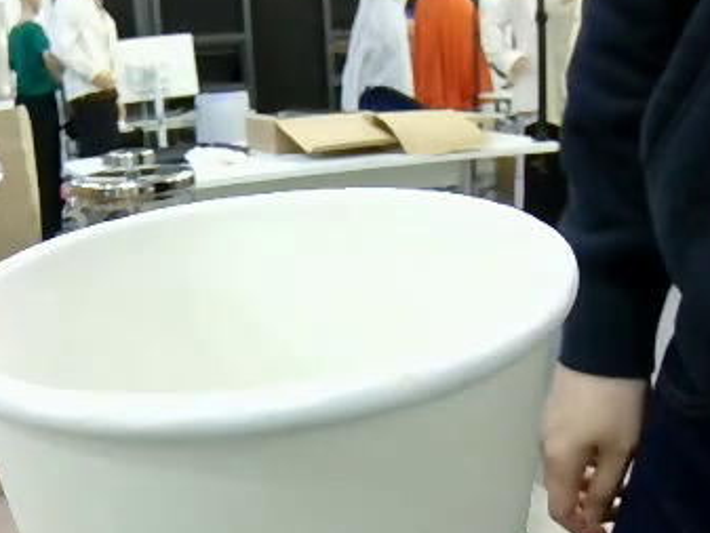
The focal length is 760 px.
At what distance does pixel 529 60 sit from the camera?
3.055 m

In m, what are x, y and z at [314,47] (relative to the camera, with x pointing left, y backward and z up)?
(0.330, -6.786, 1.992)

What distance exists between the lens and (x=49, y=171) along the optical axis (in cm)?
436.0

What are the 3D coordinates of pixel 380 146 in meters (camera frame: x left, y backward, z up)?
(-0.063, -1.828, 0.288)

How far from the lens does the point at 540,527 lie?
1.870 meters

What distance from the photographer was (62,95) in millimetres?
4179

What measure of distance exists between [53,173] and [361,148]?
3164 mm

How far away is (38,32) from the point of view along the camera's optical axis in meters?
4.179

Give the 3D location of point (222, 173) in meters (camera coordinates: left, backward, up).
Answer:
(0.280, -1.615, 0.200)

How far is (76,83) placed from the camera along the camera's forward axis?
3973 millimetres

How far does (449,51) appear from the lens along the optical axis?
467.6cm

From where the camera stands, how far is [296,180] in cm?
163.1

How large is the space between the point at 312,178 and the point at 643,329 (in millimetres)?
1291

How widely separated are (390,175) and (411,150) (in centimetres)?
10.3

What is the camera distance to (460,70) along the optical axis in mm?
4697
